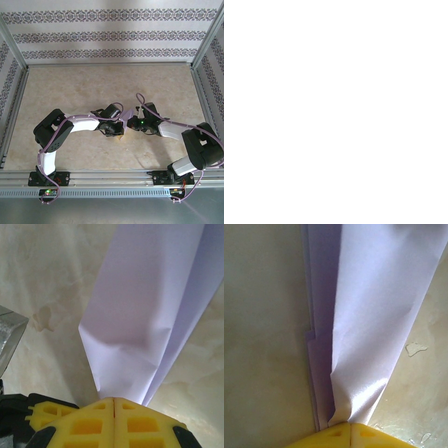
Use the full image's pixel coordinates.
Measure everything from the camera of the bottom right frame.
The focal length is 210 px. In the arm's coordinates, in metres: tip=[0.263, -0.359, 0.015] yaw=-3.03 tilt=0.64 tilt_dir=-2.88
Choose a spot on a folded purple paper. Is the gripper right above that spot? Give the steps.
Folded purple paper: at (379, 305)
Spot straight below the gripper: (348, 432)
Offset right in the picture ~ 0.012 m
Offset up in the picture ~ 0.054 m
Picture right, in the arm's axes = (cos(yaw), sin(yaw)) = (cos(-3.03), sin(-3.03)) = (-0.994, -0.111)
Picture up, in the arm's axes = (-sin(yaw), cos(yaw)) = (0.111, -0.994)
Move = offset right * picture right + offset up * picture up = 0.012 * (-0.994, -0.111) + 0.054 * (0.111, -0.994) = (-0.006, -0.055) m
Goal = tip + move = (0.263, -0.359) + (-0.006, -0.055) = (0.257, -0.414) m
Length of the move = sqrt((-0.006)**2 + (-0.055)**2) = 0.055 m
Lined up (within 0.02 m)? 0.055 >= 0.02, so no
